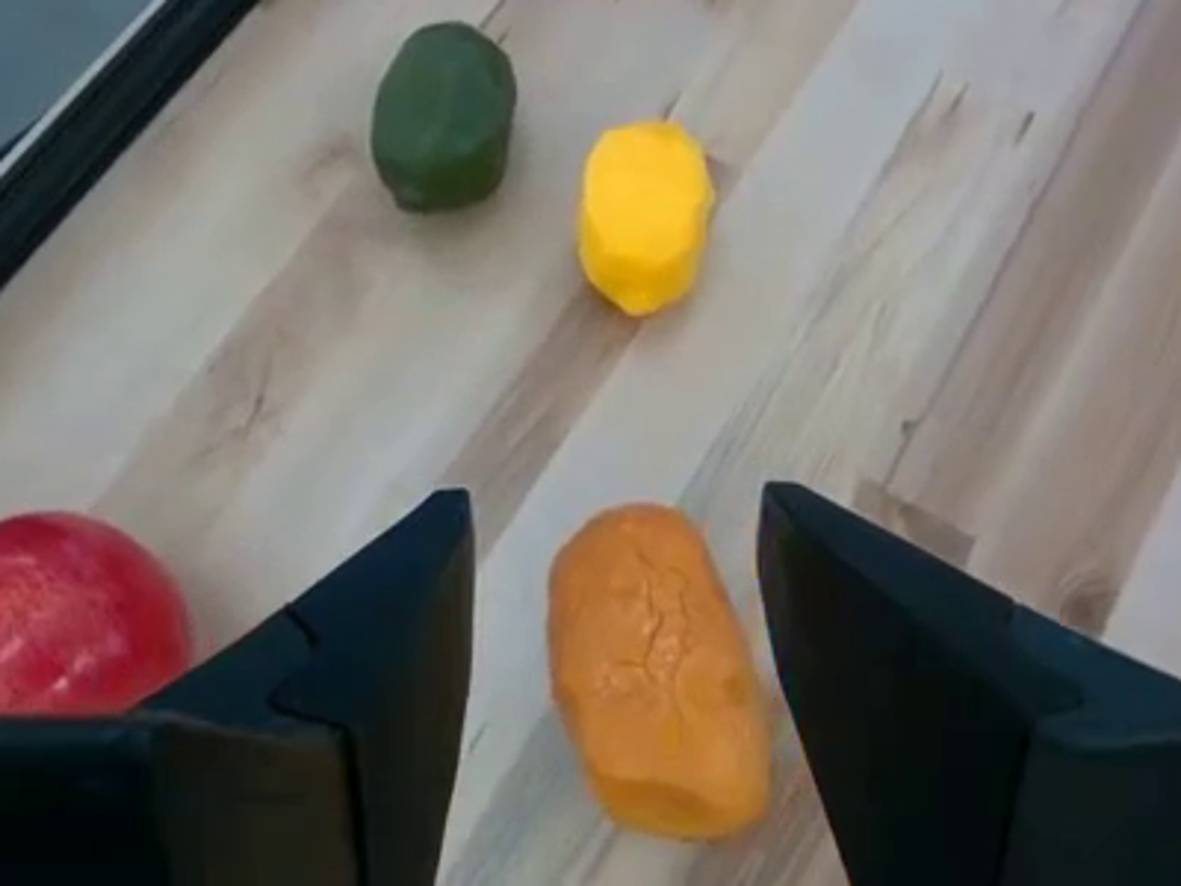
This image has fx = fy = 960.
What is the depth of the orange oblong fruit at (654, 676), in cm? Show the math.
True size ≈ 5.4 cm
Edge pixels: (559, 709), (746, 646)
Size in pixels = √((746 - 559)² + (709 - 646)²) = 197 px
Depth = focal length · true size / size in pixels = 960 · 5.4 / 197 = 26.3 cm
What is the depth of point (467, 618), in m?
0.10
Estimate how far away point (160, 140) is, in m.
0.40
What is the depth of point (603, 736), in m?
0.25
